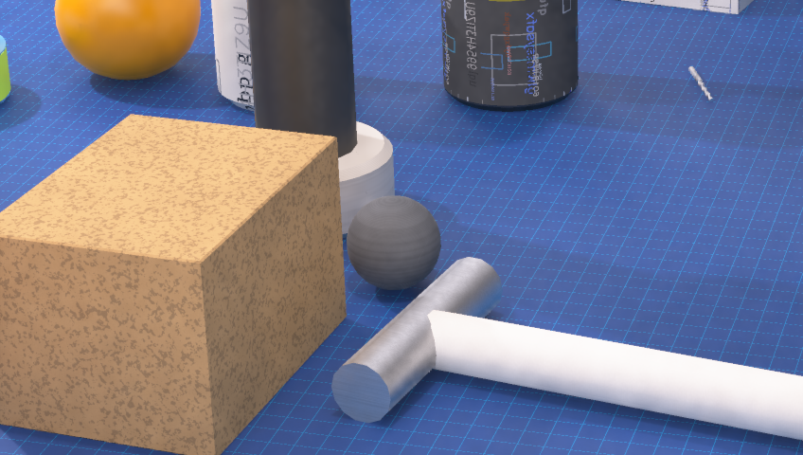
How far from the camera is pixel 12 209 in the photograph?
3.123ft

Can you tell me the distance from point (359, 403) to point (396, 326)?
0.132ft

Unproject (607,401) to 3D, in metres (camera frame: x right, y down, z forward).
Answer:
(0.084, 0.071, 0.958)

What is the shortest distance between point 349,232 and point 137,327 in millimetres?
164

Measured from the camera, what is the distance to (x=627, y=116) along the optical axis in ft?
4.132

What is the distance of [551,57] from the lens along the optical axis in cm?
126.2

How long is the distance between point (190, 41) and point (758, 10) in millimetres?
343

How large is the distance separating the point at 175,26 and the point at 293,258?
1.175 ft

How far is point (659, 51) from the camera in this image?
1.350m

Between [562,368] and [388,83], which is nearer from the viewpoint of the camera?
[562,368]

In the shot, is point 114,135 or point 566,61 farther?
point 566,61

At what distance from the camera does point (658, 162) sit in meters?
1.199

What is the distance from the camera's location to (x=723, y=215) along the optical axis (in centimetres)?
113.5

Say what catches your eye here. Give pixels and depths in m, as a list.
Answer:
- ball (393, 243): 1.046 m

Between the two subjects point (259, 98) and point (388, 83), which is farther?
point (388, 83)

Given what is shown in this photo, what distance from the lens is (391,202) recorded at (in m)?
1.056

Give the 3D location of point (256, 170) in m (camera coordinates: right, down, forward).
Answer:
(-0.060, -0.024, 0.981)

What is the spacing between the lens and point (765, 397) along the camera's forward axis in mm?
922
